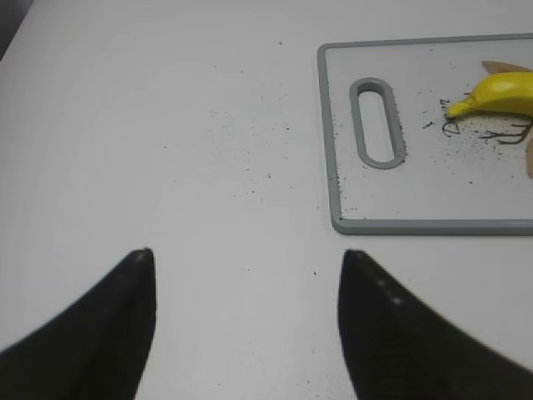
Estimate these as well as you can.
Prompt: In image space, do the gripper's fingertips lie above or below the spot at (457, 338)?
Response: Above.

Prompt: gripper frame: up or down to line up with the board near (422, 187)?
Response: Down.

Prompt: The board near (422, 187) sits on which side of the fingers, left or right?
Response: Right.

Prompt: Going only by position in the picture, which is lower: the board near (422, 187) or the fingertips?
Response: The fingertips.

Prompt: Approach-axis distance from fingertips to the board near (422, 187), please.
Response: Roughly 24.4 cm.

